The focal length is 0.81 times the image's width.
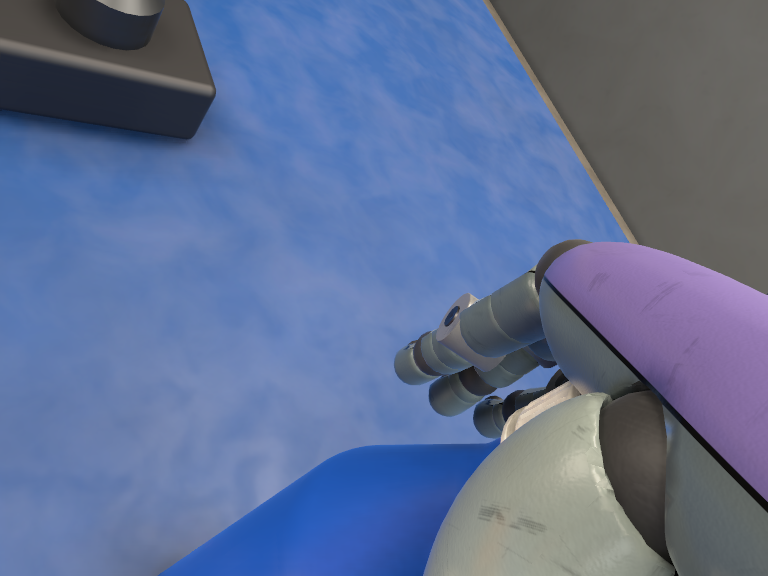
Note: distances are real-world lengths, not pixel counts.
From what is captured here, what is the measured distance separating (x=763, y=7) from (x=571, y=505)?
299.5 cm

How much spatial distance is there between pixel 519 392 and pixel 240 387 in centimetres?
17.7

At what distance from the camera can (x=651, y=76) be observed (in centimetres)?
278.3

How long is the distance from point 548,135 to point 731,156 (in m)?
2.171

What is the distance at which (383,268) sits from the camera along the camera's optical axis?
1.469 ft

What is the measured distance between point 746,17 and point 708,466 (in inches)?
118.34

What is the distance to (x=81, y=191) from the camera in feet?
1.111

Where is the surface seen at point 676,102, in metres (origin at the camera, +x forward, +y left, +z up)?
(2.700, -1.255, 0.796)

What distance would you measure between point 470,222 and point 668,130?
2544 millimetres

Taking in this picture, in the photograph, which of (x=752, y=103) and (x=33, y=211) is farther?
(x=752, y=103)

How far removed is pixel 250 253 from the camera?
384 millimetres

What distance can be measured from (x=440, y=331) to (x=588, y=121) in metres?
3.113

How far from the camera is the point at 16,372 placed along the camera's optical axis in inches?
10.65

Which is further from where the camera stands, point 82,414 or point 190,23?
point 190,23

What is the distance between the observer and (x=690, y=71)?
265.5 centimetres

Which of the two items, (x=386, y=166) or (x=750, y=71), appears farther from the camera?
(x=750, y=71)

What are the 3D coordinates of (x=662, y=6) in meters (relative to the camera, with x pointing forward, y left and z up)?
(2.746, -1.216, 1.229)

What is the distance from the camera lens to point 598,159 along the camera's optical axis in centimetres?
297.8

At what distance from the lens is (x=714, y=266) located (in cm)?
258.1

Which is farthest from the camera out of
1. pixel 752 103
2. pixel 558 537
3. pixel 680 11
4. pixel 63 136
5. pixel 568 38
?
pixel 568 38

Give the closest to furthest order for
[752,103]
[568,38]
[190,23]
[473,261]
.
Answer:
[190,23]
[473,261]
[752,103]
[568,38]

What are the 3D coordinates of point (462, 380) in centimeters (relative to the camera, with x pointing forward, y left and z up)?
(19.9, -2.5, -2.9)

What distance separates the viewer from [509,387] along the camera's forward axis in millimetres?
456
